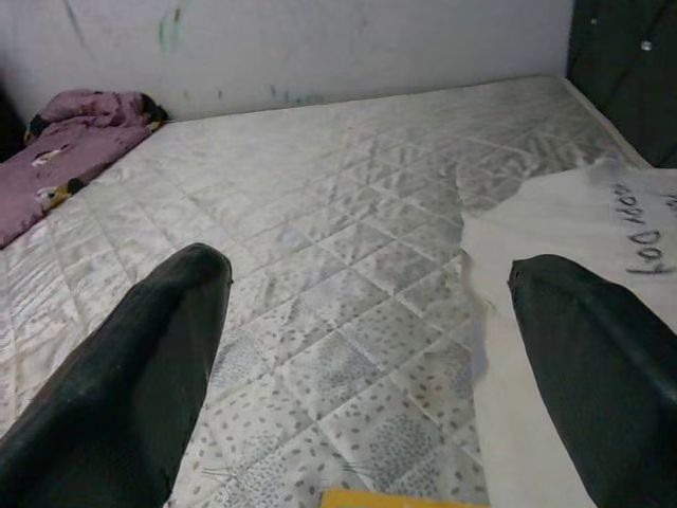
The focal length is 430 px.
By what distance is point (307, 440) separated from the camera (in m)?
0.456

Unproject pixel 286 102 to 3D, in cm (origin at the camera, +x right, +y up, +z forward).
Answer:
(-16.9, 46.5, 137.3)

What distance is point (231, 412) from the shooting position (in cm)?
49.9

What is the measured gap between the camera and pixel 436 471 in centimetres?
41.1

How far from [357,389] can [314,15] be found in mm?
1091

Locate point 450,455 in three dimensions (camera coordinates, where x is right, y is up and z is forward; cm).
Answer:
(10.7, -20.1, 42.0)

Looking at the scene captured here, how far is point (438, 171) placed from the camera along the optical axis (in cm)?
86.5

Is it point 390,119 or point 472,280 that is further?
point 390,119

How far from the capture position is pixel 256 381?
0.528m

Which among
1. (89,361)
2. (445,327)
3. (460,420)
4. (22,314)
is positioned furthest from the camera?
(22,314)

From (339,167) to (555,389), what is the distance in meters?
0.898

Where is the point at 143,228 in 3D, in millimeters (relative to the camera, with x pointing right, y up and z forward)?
(-406, 43, 897)

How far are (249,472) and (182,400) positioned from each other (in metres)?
0.421

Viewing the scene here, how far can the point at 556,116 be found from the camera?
960mm

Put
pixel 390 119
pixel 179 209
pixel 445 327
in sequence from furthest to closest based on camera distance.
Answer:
pixel 390 119 → pixel 179 209 → pixel 445 327

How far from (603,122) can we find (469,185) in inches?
13.65

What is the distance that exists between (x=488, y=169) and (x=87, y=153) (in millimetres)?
1108

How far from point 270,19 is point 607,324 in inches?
53.97

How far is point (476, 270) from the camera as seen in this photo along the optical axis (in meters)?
0.506

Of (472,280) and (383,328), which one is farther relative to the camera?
(383,328)

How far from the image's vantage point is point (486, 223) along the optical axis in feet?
1.884

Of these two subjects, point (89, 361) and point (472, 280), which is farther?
point (472, 280)

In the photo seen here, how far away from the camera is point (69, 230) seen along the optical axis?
0.955 m
